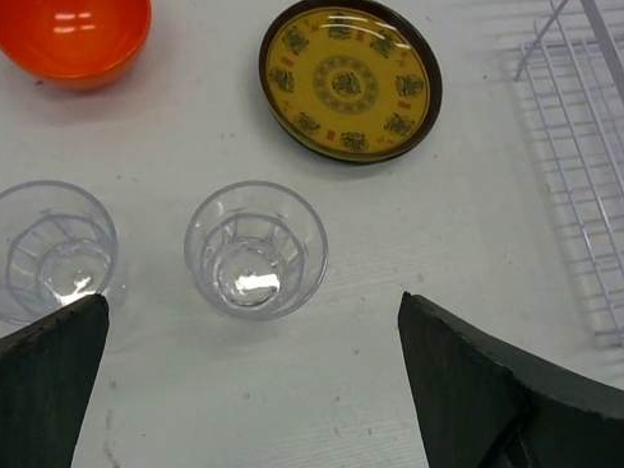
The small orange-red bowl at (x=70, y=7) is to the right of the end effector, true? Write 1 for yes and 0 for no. 0
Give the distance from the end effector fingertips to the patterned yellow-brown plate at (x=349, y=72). 31.8 cm
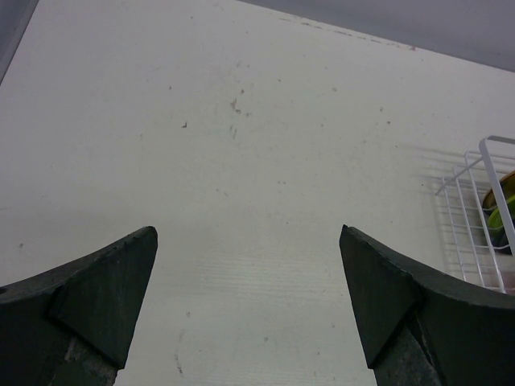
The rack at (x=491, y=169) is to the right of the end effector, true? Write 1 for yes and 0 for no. 1
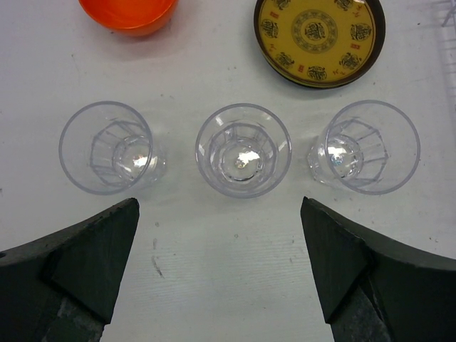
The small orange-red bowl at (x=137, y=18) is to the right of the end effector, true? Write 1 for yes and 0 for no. 0
